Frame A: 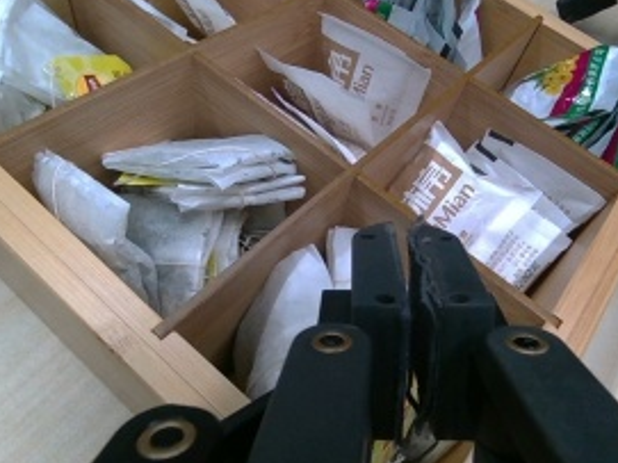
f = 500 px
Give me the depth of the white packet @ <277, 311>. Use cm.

13.3 cm

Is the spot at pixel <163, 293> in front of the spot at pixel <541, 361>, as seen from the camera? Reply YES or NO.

NO

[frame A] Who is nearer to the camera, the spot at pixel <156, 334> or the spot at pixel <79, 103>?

the spot at pixel <156, 334>

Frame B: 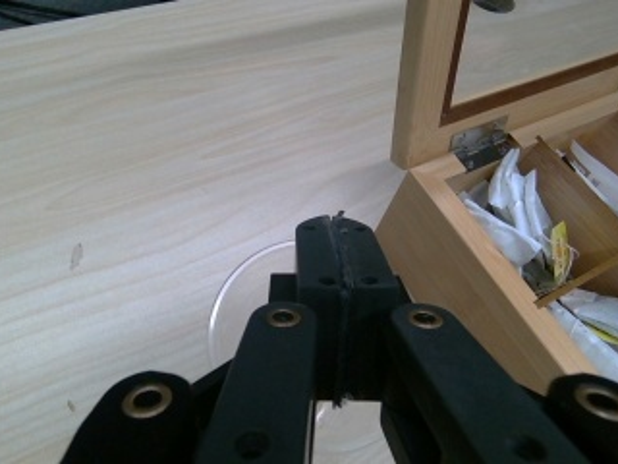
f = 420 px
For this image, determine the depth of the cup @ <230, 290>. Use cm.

23.7 cm

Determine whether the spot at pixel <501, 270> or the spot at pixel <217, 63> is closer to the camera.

the spot at pixel <501, 270>

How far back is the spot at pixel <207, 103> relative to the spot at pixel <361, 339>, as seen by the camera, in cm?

22.5 cm

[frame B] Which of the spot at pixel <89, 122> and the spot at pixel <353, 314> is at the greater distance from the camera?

the spot at pixel <89, 122>

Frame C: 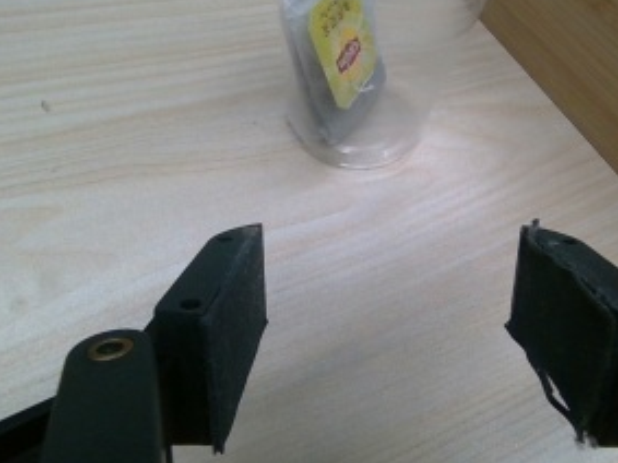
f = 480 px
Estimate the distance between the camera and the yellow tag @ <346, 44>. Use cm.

14.3 cm

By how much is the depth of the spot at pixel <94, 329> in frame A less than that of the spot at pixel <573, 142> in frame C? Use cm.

6.2 cm

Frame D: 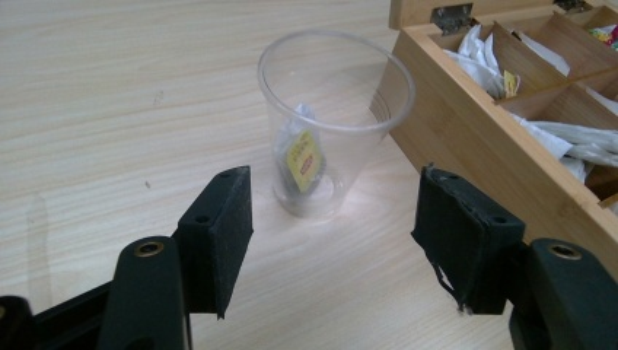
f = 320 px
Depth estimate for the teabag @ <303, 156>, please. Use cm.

14.4 cm

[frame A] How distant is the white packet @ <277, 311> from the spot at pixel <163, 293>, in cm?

3.5 cm

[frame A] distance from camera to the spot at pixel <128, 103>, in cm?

16.0 cm

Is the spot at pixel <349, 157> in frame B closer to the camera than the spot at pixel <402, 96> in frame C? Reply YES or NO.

NO

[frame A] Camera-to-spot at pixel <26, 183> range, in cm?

14.6 cm

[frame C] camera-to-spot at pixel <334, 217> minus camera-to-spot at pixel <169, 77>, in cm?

-3.0 cm

